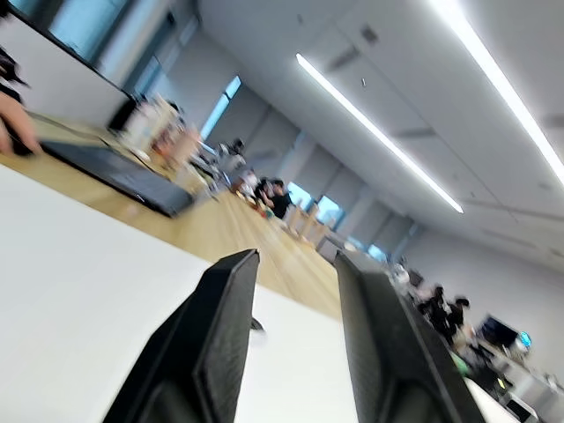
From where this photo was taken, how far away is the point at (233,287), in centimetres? ~7.2 centimeters.
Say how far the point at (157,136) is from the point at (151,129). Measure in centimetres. ~3.9 centimeters.
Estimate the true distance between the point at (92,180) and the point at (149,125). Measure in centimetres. ~52.0 centimeters.
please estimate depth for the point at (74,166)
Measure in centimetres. ~46.0 centimeters.
